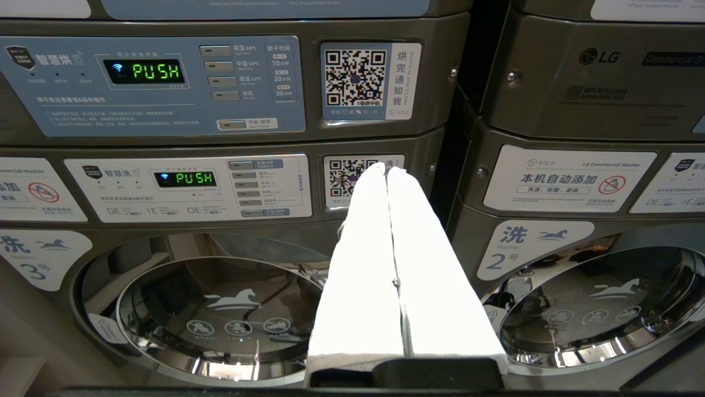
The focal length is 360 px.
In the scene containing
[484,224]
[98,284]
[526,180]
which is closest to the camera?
[526,180]

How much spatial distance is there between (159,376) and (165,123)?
2.214 feet

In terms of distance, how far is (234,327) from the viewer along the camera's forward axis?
71.0 centimetres

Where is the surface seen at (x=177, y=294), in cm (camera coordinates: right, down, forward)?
(-31.9, 17.0, 65.1)

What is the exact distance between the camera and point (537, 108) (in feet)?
1.340

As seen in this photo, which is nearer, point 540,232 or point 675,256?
point 540,232

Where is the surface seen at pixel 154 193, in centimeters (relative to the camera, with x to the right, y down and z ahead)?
(-24.9, -1.0, 44.9)

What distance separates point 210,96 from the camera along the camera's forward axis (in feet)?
1.196

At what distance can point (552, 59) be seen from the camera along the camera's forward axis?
371 millimetres

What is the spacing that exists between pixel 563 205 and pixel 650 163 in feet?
0.366

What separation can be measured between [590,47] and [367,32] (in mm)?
225

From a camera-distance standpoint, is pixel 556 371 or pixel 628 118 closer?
pixel 628 118

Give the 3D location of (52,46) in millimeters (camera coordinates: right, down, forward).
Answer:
(-275, -141, 326)

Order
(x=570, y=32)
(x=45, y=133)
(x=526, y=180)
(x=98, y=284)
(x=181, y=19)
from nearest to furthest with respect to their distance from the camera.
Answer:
(x=181, y=19) → (x=570, y=32) → (x=45, y=133) → (x=526, y=180) → (x=98, y=284)

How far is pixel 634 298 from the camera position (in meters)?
0.715

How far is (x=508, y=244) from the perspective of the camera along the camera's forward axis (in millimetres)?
564

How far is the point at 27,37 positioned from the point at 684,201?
796mm

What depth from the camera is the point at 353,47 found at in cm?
35.1

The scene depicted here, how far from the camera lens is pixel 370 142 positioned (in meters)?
0.429

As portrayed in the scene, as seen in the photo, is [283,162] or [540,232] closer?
[283,162]

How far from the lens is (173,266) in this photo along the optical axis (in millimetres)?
600

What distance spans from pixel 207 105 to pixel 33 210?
1.041ft

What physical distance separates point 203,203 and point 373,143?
0.757 feet
